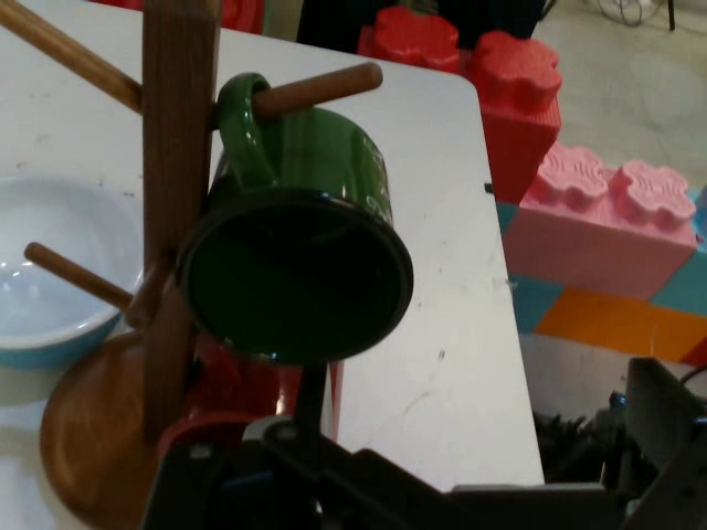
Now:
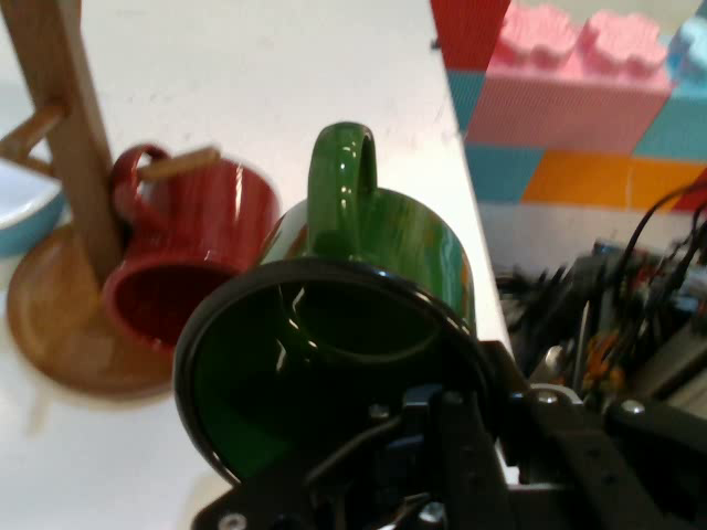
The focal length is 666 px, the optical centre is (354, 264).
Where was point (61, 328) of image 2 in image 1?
[94, 456]
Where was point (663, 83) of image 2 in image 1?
[688, 238]
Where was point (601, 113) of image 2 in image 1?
[625, 259]
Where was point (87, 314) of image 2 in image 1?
[124, 442]
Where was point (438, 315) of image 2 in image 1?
moved
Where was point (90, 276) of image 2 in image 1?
[131, 399]
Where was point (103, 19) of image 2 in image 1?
hidden
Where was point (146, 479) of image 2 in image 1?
out of view
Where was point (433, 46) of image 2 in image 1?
[487, 190]
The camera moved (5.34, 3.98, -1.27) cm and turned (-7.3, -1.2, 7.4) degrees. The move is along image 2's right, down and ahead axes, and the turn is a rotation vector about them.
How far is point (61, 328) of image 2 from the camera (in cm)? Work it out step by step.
In image 1: (94, 456)
Lens distortion: small
With the camera's turn undone = (94, 456) rotated by (7.3, 1.2, -7.4) degrees = (138, 395)
Shift in x = 138 - 61 = 77 px
Pixels from centre = 138 - 354 = -216 px
Depth = (focal length * move right - pixels from centre * move ahead) / shift = (666 * 5.34 - (-216) * (-1.27)) / 77 = (3556.44 - 274.32) / 77 = 3282.12 / 77 = 42.6 cm
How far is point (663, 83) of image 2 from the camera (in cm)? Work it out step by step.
In image 1: (688, 238)
Lens distortion: small
With the camera's turn undone = (688, 238) rotated by (7.3, 1.2, -7.4) degrees = (700, 106)
Shift in x = 700 - 663 = 37 px
Pixels from centre = 700 - 354 = 346 px
Depth = (focal length * move right - pixels from centre * move ahead) / shift = (666 * 5.34 - 346 * (-1.27)) / 37 = (3556.44 - (-439.42)) / 37 = 3995.86 / 37 = 108.0 cm
